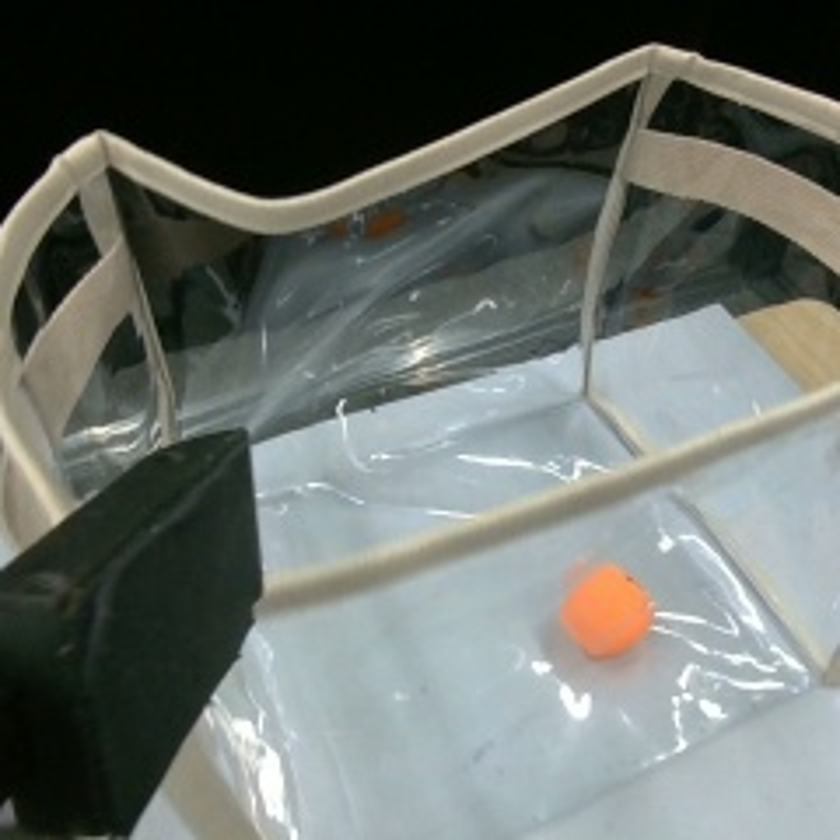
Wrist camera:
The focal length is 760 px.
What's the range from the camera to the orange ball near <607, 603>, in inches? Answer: 14.2
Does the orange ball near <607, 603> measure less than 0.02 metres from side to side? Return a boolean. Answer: false
